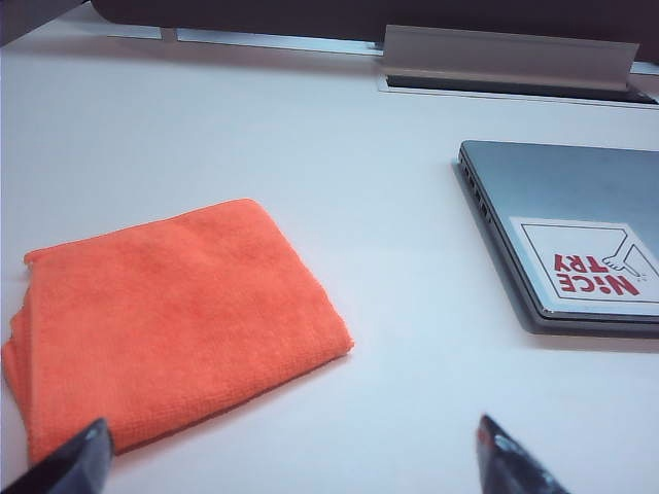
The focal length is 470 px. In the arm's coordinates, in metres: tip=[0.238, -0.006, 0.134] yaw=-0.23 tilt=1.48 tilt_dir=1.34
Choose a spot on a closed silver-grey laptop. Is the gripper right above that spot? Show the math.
Closed silver-grey laptop: pixel (571, 227)
Spot straight below the gripper: below the picture
Error right in the picture ≈ 0.181 m
Error up in the picture ≈ 0.237 m
Picture right, in the arm's axes = (cos(yaw), sin(yaw)) = (cos(-0.23), sin(-0.23)) = (0.974, -0.228)
Picture up, in the arm's axes = (-sin(yaw), cos(yaw)) = (0.228, 0.974)
Move = error right * picture right + error up * picture up = 0.181 * (0.974, -0.228) + 0.237 * (0.228, 0.974) = (0.230, 0.190) m
New position = tip + move = (0.238, -0.006) + (0.230, 0.190) = (0.468, 0.184) m
Length of the move = sqrt(0.230^2 + 0.190^2) = 0.298 m
Lined up (within 0.02 m)? 0.298 >= 0.02, so no
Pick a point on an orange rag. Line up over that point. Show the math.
Orange rag: pixel (170, 320)
Spot straight below the gripper: below the picture
Error right in the picture ≈ -0.080 m
Error up in the picture ≈ 0.130 m
Picture right, in the arm's axes = (cos(yaw), sin(yaw)) = (cos(-0.23), sin(-0.23)) = (0.974, -0.228)
Picture up, in the arm's axes = (-sin(yaw), cos(yaw)) = (0.228, 0.974)
Move = error right * picture right + error up * picture up = -0.080 * (0.974, -0.228) + 0.130 * (0.228, 0.974) = (-0.048, 0.145) m
New position = tip + move = (0.238, -0.006) + (-0.048, 0.145) = (0.190, 0.139) m
Length of the move = sqrt((-0.048)^2 + 0.145^2) = 0.153 m
Lined up already (within 0.02 m)? 0.153 >= 0.02, so no
